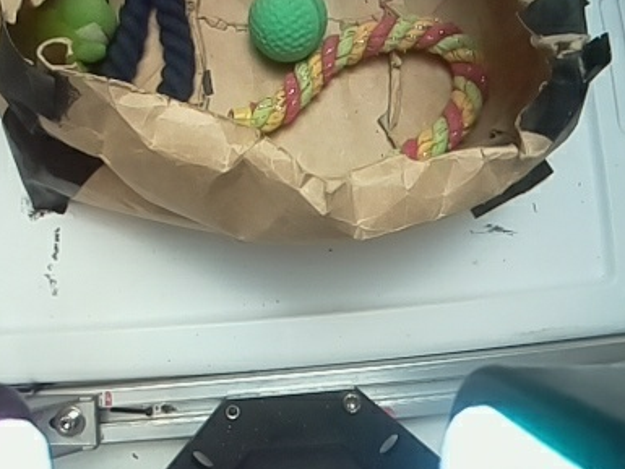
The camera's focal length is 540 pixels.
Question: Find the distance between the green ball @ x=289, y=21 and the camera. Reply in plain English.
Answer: 0.274 m from the camera.

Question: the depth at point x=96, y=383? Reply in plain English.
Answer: It's 0.278 m away.

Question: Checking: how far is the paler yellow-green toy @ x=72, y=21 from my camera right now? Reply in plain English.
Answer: 0.249 m from the camera.

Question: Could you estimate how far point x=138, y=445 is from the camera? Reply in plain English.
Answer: Approximately 0.284 m.

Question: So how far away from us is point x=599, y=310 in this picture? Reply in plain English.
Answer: Its depth is about 0.311 m.

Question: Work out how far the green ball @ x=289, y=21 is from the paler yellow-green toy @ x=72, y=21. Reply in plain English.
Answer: Roughly 0.110 m in a straight line.

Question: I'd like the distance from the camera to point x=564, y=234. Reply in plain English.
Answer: It's roughly 0.314 m from the lens.

